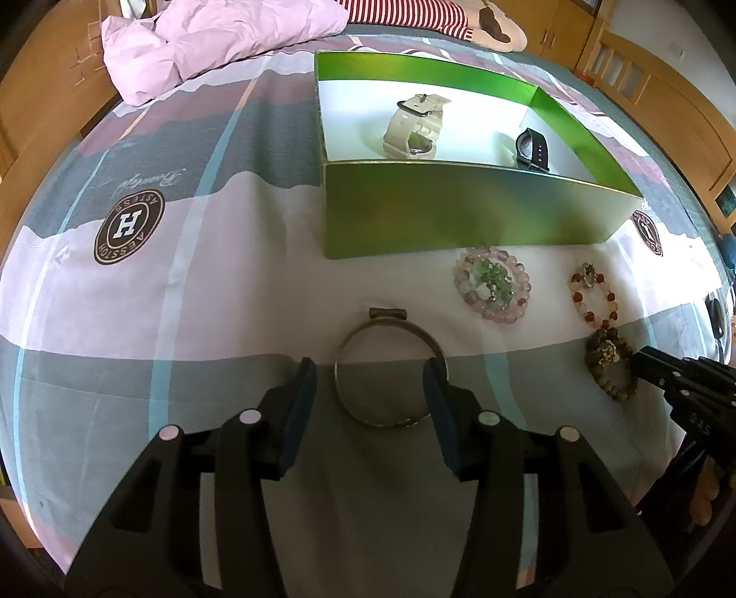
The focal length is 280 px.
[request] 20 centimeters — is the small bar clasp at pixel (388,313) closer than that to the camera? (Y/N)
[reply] Y.
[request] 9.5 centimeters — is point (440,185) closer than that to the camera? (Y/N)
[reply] N.
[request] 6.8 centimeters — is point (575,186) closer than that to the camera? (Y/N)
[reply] N.
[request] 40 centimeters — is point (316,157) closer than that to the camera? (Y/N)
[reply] Y.
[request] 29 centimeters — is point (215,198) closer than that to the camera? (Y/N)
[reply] Y.
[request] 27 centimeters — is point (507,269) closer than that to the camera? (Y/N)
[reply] Y.
